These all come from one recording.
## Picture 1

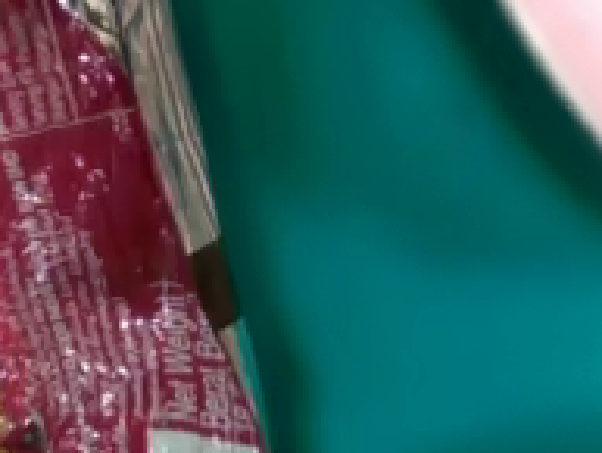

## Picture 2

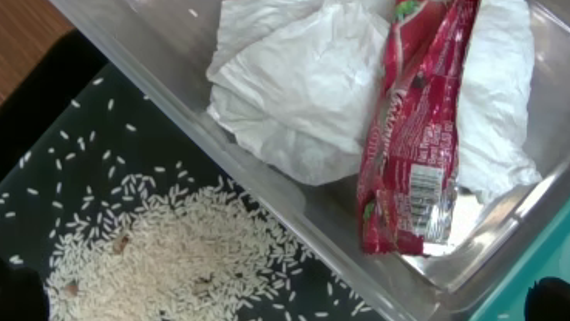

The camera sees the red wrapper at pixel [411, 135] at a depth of 9 inches.
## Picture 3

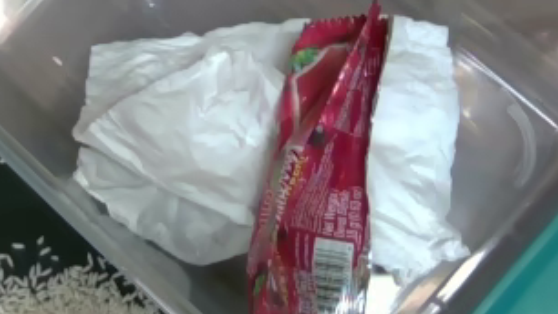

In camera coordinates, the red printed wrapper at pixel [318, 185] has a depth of 10 inches.
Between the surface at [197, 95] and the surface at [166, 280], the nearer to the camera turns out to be the surface at [166, 280].
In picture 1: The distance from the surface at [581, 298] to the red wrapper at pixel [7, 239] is 3 inches.
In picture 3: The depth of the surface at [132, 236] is 9 inches.
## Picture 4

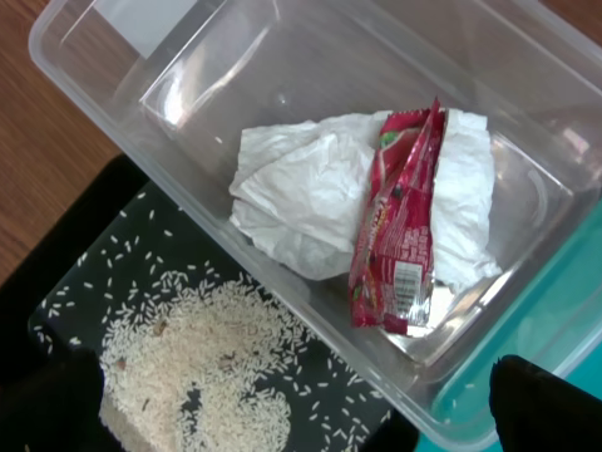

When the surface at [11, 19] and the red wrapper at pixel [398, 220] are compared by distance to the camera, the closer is the red wrapper at pixel [398, 220].
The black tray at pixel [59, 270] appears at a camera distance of 12 inches.
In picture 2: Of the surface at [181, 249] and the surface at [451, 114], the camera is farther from the surface at [181, 249].
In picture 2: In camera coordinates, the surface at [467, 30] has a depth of 9 inches.
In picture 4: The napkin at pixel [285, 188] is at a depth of 9 inches.
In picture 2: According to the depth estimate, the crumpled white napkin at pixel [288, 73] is 9 inches from the camera.
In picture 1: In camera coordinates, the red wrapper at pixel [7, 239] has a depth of 5 inches.
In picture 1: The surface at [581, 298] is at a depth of 5 inches.
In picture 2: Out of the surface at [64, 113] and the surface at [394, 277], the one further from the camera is the surface at [64, 113].
